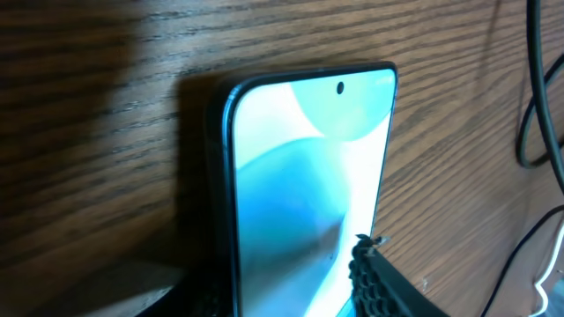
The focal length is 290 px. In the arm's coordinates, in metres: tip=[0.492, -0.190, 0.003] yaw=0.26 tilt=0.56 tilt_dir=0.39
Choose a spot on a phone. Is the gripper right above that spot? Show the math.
Phone: at (298, 122)
Where the gripper would land: (279, 260)
Error right in the picture ≈ 0.001 m
Error up in the picture ≈ 0.048 m
Picture right, in the arm's axes = (cos(yaw), sin(yaw)) = (cos(0.26), sin(0.26)) = (0.966, 0.257)
Picture up, in the arm's axes = (-sin(yaw), cos(yaw)) = (-0.257, 0.966)
Move = error right × picture right + error up × picture up = 0.001 × (0.966, 0.257) + 0.048 × (-0.257, 0.966) = (-0.011, 0.047) m
Target = tip + move = (0.492, -0.190) + (-0.011, 0.047) = (0.481, -0.143) m
Distance to move = √((-0.011)² + 0.047²) = 0.048 m
Lined up (within 0.02 m)? 0.048 ≥ 0.02, so no
